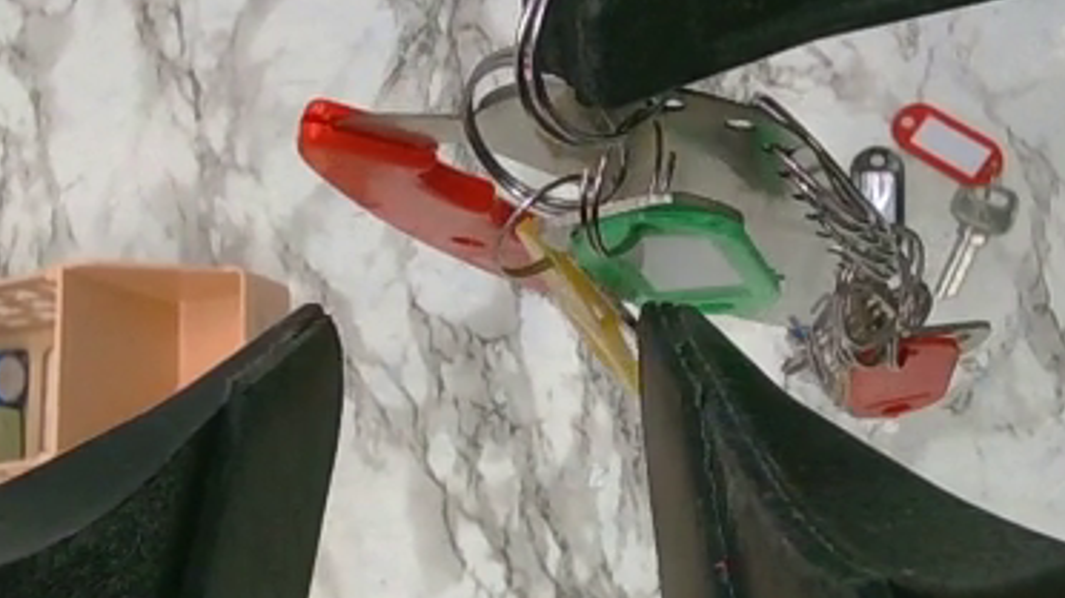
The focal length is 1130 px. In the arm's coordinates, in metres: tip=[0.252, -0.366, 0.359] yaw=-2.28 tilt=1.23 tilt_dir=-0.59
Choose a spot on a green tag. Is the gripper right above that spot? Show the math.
Green tag: pixel (682, 250)
Going straight down, the gripper lands at: (775, 499)
Error right in the picture ≈ 0.024 m, after correcting for the viewing angle (in raw pixels, the point is left of the landing spot)
Error up in the picture ≈ 0.014 m
Picture right, in the arm's axes = (cos(yaw), sin(yaw)) = (cos(-2.28), sin(-2.28)) = (-0.651, -0.759)
Picture up, in the arm's axes = (-sin(yaw), cos(yaw)) = (0.759, -0.651)
Move = error right × picture right + error up × picture up = 0.024 × (-0.651, -0.759) + 0.014 × (0.759, -0.651) = (-0.005, -0.027) m
New position = tip + move = (0.252, -0.366) + (-0.005, -0.027) = (0.247, -0.393) m
Length of the move = √((-0.005)² + (-0.027)²) = 0.027 m
Lined up (within 0.02 m)? 0.027 ≥ 0.02, so no
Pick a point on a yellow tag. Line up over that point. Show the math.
Yellow tag: pixel (585, 304)
Going straight down, the gripper lands at: (775, 499)
Error right in the picture ≈ 0.008 m, after correcting for the viewing angle (in raw pixels, the point is left of the landing spot)
Error up in the picture ≈ 0.007 m
Picture right, in the arm's axes = (cos(yaw), sin(yaw)) = (cos(-2.28), sin(-2.28)) = (-0.651, -0.759)
Picture up, in the arm's axes = (-sin(yaw), cos(yaw)) = (0.759, -0.651)
Move = error right × picture right + error up × picture up = 0.008 × (-0.651, -0.759) + 0.007 × (0.759, -0.651) = (0.000, -0.011) m
New position = tip + move = (0.252, -0.366) + (0.000, -0.011) = (0.252, -0.377) m
Length of the move = √(0.000² + (-0.011)²) = 0.011 m
Lined up already (within 0.02 m)? 0.011 < 0.02, so yes
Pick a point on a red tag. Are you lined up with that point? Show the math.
Red tag: pixel (949, 147)
Going straight down, the gripper lands at: (775, 499)
Error right in the picture ≈ 0.083 m
Error up in the picture ≈ 0.141 m
Picture right, in the arm's axes = (cos(yaw), sin(yaw)) = (cos(-2.28), sin(-2.28)) = (-0.651, -0.759)
Picture up, in the arm's axes = (-sin(yaw), cos(yaw)) = (0.759, -0.651)
Move = error right × picture right + error up × picture up = 0.083 × (-0.651, -0.759) + 0.141 × (0.759, -0.651) = (0.053, -0.155) m
New position = tip + move = (0.252, -0.366) + (0.053, -0.155) = (0.305, -0.521) m
Length of the move = √(0.053² + (-0.155)²) = 0.164 m
Lined up (within 0.02 m)? 0.164 ≥ 0.02, so no
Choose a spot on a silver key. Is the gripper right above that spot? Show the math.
Silver key: pixel (980, 207)
Going straight down, the gripper lands at: (775, 499)
Error right in the picture ≈ 0.093 m
Error up in the picture ≈ 0.114 m
Picture right, in the arm's axes = (cos(yaw), sin(yaw)) = (cos(-2.28), sin(-2.28)) = (-0.651, -0.759)
Picture up, in the arm's axes = (-sin(yaw), cos(yaw)) = (0.759, -0.651)
Move = error right × picture right + error up × picture up = 0.093 × (-0.651, -0.759) + 0.114 × (0.759, -0.651) = (0.026, -0.145) m
New position = tip + move = (0.252, -0.366) + (0.026, -0.145) = (0.278, -0.511) m
Length of the move = √(0.026² + (-0.145)²) = 0.147 m
Lined up (within 0.02 m)? 0.147 ≥ 0.02, so no
